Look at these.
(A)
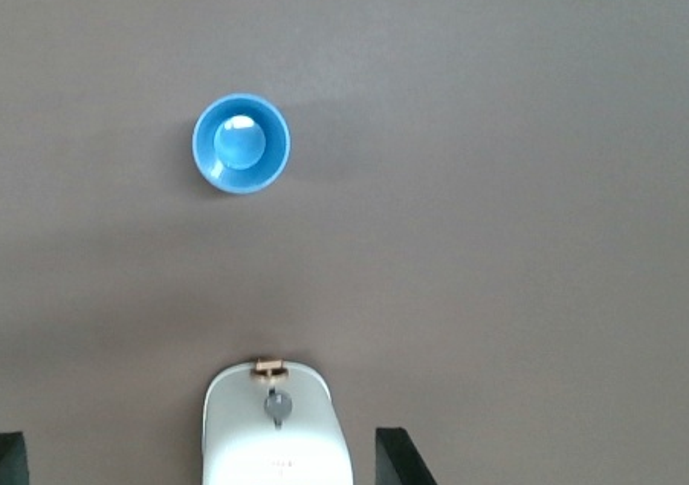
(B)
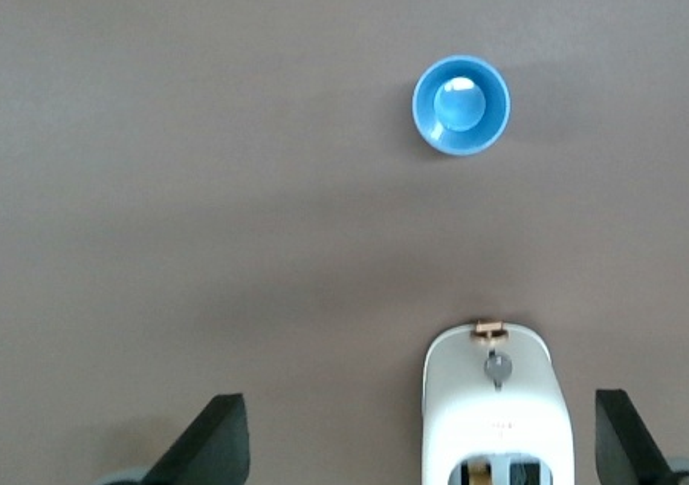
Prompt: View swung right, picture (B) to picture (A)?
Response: yes

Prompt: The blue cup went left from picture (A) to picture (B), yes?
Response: no

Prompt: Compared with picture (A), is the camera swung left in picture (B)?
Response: yes

